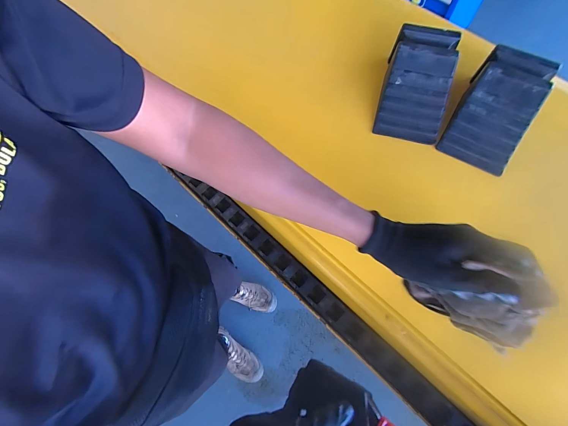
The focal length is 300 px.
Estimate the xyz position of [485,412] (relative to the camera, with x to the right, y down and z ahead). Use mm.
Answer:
(266, 264, 391)

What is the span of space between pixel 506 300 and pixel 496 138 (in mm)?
270

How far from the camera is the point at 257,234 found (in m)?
0.574

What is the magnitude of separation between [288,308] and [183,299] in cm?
96.5

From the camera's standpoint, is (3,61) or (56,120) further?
(56,120)

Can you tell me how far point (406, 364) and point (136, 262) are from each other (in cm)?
43.7

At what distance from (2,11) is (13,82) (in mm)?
41

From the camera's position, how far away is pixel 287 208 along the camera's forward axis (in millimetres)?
346

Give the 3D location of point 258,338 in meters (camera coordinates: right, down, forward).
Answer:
(-0.112, 0.556, 1.313)

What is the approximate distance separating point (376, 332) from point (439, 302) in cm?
14.5

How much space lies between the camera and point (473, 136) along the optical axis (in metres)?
0.454

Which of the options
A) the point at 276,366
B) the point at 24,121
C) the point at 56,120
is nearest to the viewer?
the point at 24,121

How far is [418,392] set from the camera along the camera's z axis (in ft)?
1.510

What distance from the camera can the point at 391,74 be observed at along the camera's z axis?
0.471 metres

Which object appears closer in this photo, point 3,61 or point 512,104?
point 3,61

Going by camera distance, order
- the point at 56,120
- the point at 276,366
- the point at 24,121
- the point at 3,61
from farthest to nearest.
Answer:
1. the point at 276,366
2. the point at 56,120
3. the point at 24,121
4. the point at 3,61

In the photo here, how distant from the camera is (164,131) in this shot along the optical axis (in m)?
0.292

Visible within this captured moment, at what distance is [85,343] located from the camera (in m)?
0.273

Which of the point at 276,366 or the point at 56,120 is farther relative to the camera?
the point at 276,366

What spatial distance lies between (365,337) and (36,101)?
1.670ft

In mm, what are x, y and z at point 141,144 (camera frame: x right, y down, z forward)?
(-144, -69, 299)

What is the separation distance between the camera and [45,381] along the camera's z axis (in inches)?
9.06

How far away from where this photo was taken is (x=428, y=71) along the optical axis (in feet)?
1.507
